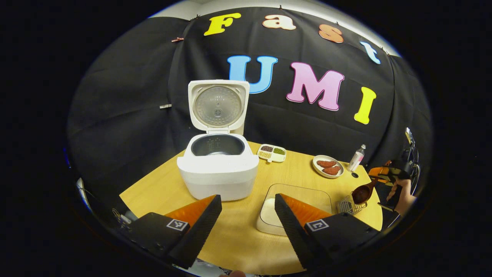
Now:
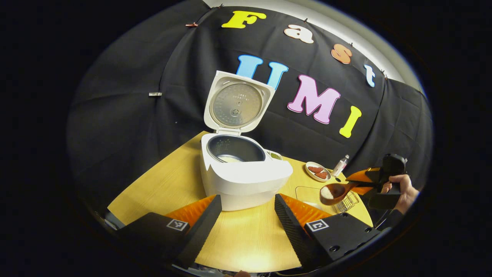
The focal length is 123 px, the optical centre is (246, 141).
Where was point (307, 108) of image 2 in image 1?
[309, 96]
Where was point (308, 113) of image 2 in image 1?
[311, 101]
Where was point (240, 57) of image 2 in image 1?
[229, 59]
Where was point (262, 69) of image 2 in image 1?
[251, 66]
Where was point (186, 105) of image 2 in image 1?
hidden
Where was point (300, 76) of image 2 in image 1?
[293, 64]
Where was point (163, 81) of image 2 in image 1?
[170, 94]
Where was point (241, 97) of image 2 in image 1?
[218, 99]
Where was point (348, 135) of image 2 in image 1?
[366, 121]
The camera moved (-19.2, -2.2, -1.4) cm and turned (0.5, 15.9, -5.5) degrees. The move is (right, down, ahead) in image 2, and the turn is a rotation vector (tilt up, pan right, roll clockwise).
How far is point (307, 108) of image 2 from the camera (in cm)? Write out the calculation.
In image 1: (309, 96)
Lens distortion: too large to triangulate
Estimated depth ≈ 73.0 cm
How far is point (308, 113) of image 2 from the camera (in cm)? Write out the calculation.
In image 1: (311, 101)
Lens distortion: too large to triangulate
Estimated depth ≈ 74.4 cm
